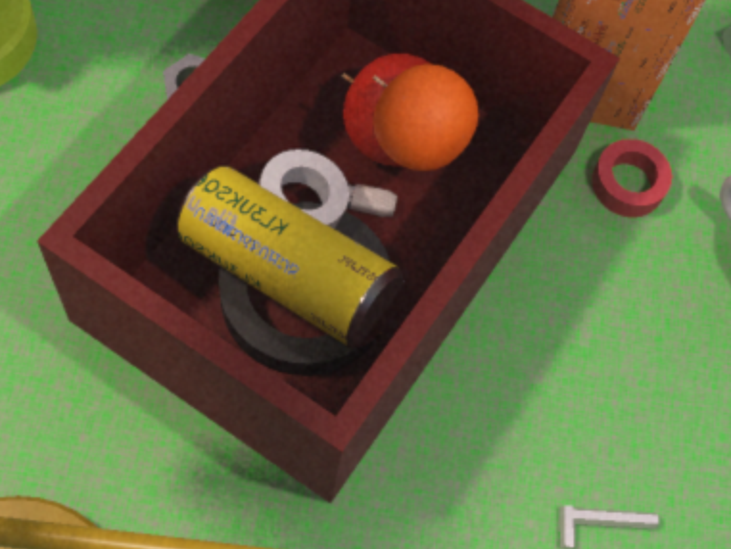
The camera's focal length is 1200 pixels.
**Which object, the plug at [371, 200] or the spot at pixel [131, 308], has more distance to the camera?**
The plug at [371, 200]

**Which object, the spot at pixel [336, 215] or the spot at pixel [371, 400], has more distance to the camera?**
The spot at pixel [336, 215]

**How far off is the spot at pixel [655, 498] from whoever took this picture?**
29.4 inches

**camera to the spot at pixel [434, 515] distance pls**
28.9 inches

